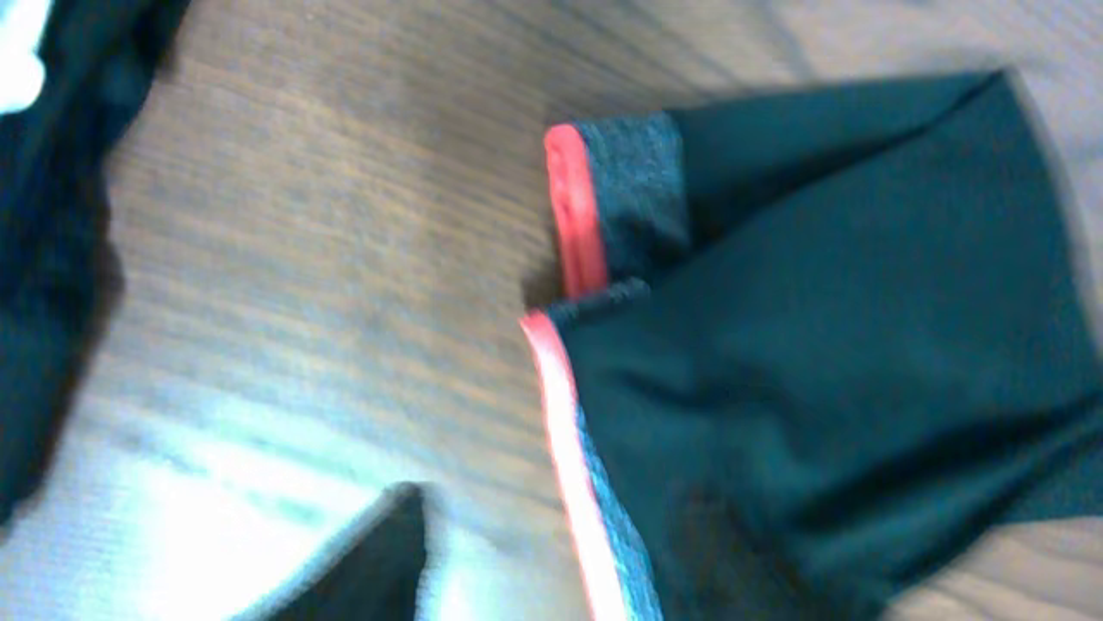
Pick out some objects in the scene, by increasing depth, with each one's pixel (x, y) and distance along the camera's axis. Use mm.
- black cloth: [100, 57], 151 mm
- dark green cloth: [866, 349], 249 mm

